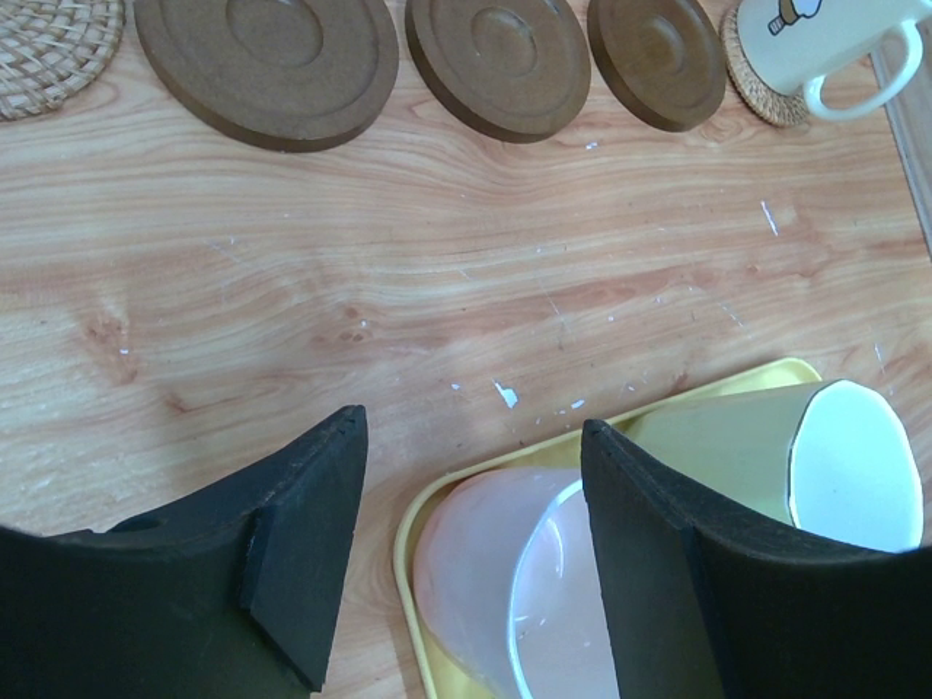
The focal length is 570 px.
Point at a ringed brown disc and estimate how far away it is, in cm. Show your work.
Position in the image: (280, 73)
Edge pixels: (159, 75), (395, 75)
Size in the image = 395 − 159 = 236 px
Real size ≈ 9.9 cm
Depth = focal length × real size ÷ size in the image = 570 × 9.9 ÷ 236 = 23.9 cm
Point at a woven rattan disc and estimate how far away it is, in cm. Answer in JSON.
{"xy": [56, 42], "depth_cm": 20.8}
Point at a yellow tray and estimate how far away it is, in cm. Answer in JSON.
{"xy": [444, 677], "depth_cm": 23.6}
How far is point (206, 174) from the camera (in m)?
0.23
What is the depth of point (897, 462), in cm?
22.7
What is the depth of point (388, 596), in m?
0.24
